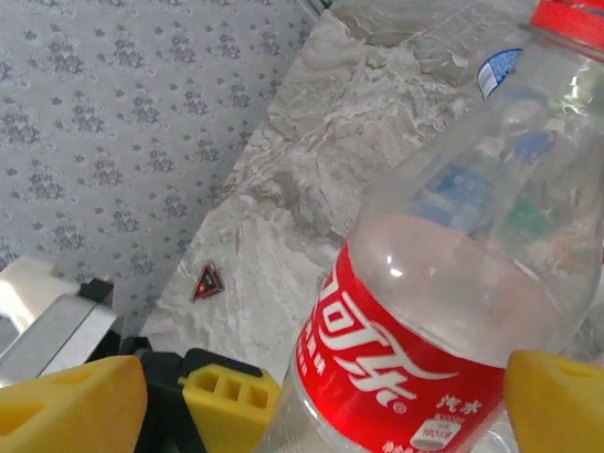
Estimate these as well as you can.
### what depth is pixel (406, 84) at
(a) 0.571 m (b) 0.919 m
(a)

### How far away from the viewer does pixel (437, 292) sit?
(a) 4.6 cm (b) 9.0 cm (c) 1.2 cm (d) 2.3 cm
(b)

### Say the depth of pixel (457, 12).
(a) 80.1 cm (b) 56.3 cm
(b)

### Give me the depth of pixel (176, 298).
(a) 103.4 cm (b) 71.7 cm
(b)

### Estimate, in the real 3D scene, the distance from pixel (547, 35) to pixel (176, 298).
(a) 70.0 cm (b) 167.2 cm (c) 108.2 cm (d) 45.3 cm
(a)

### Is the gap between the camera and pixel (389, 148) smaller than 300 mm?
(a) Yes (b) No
(b)

